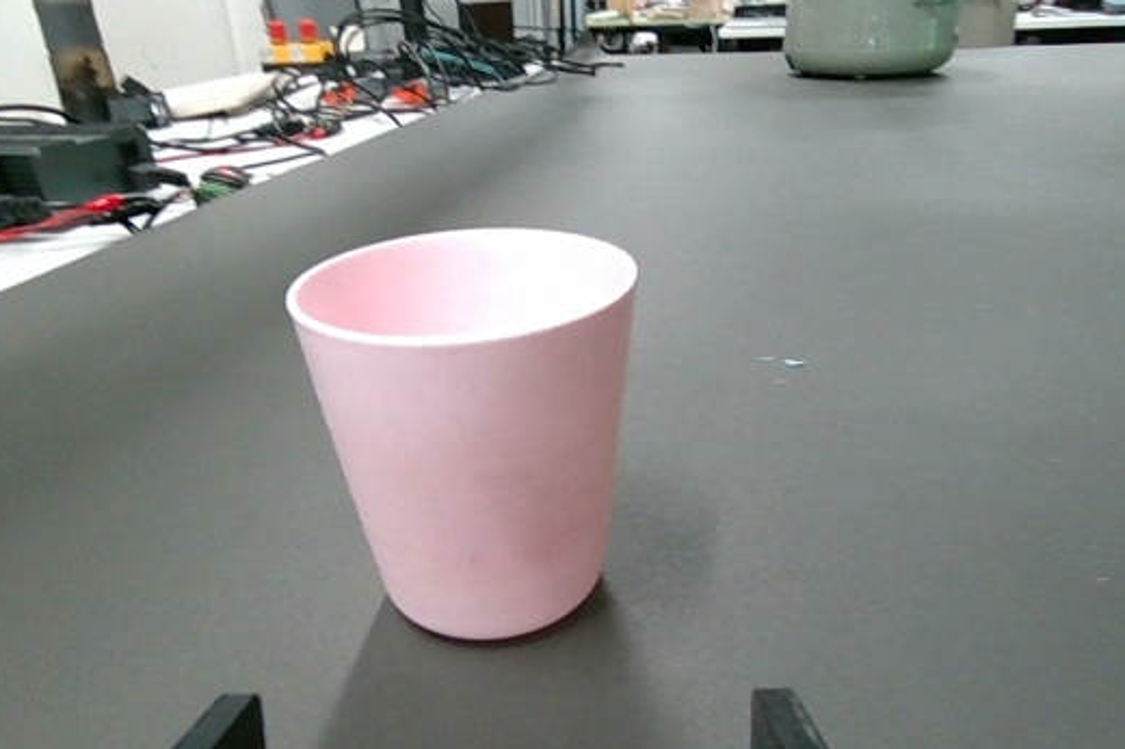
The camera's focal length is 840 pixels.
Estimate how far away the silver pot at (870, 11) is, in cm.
112.3
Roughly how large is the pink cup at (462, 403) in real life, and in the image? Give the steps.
Actual span ≈ 10.0 cm
Opposite edges: (462, 232), (462, 637)
Span in pixels = 637 − 232 = 405 px
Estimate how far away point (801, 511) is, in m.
0.242
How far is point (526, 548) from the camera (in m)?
0.184
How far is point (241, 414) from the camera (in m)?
0.315
